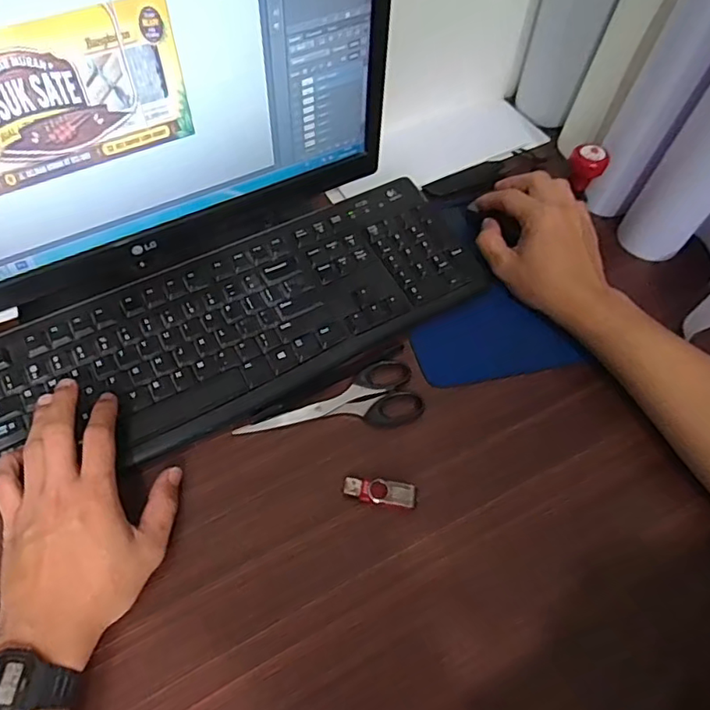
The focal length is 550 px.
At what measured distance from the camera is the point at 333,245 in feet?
1.673

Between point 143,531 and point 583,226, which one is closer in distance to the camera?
point 143,531

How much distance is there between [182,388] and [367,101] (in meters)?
0.275

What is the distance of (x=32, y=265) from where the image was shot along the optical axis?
1.251ft

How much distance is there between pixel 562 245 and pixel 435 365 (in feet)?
0.486

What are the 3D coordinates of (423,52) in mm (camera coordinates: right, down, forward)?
(81, -365, 670)

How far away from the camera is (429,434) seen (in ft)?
1.471

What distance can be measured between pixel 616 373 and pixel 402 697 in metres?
0.301

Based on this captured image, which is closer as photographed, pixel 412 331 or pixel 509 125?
pixel 412 331

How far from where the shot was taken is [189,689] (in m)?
0.338

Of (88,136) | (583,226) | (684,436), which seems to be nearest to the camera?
(88,136)

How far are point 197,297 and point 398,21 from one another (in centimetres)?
43.5

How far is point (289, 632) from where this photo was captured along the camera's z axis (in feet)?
1.188

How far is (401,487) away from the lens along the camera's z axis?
0.411 meters

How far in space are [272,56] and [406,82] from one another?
37.1 centimetres

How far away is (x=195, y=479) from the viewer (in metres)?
0.414

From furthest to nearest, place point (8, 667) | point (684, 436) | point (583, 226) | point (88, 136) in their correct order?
point (583, 226) → point (684, 436) → point (88, 136) → point (8, 667)

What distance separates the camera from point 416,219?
21.07 inches

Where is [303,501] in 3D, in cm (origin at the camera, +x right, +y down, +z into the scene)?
(-3.9, 10.9, 40.6)

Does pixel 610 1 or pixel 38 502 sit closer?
pixel 38 502

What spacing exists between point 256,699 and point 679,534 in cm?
33.2

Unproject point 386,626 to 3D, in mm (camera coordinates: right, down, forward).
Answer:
(20, 181, 366)

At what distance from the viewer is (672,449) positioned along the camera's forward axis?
450 mm
